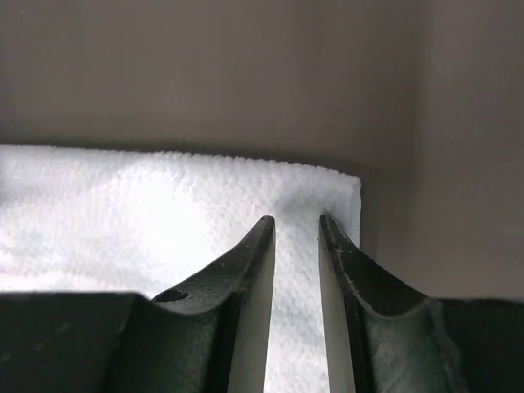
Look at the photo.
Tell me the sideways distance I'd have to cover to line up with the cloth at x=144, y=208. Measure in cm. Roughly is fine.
7 cm left
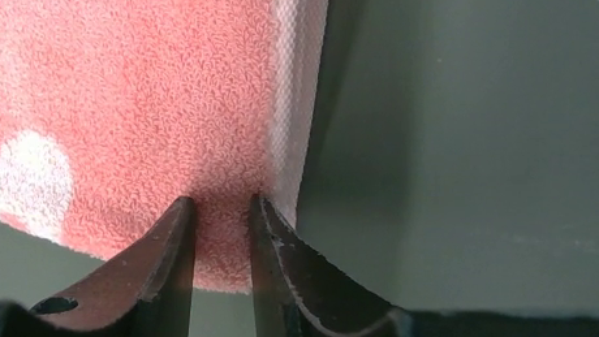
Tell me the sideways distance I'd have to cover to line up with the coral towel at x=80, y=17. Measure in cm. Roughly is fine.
4 cm left
